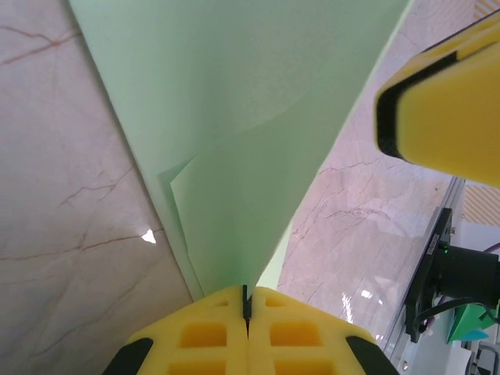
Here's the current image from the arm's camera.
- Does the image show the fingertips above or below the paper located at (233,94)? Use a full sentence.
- The fingertips appear below the paper located at (233,94) in the image.
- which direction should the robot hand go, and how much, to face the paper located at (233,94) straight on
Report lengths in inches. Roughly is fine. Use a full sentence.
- The horizontal and vertical correction to target the paper located at (233,94) is 0 inches to the left and 2 inches up.
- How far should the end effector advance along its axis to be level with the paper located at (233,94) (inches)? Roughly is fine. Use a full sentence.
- Measured along the approach axis, the fingertips are short of the paper located at (233,94) by 1 inch.
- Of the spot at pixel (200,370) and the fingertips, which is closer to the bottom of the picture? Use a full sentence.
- The spot at pixel (200,370) is nearer the bottom of the picture than the fingertips.
